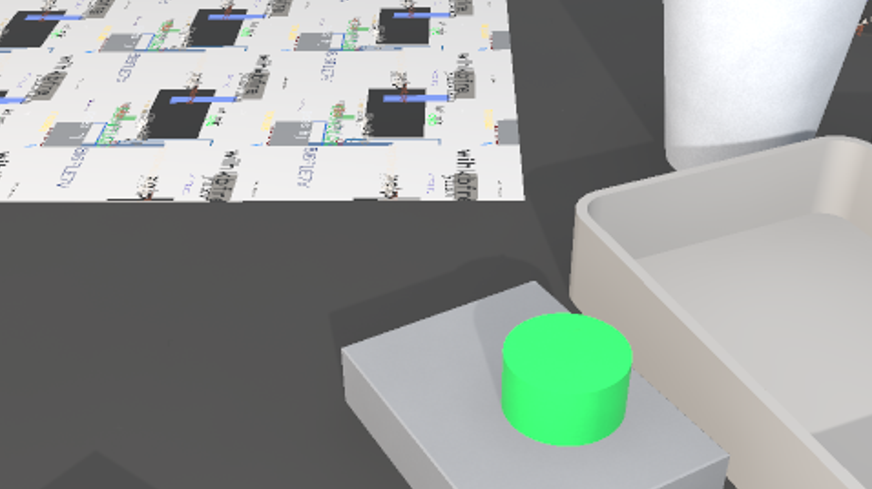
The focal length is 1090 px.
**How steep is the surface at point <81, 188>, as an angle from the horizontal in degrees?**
0

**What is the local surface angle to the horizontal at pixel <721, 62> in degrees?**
83

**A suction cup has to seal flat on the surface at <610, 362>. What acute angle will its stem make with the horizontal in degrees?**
90

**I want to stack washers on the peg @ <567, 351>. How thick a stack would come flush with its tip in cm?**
1.6

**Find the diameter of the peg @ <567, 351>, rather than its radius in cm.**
3.0

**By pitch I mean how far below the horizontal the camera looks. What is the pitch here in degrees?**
33

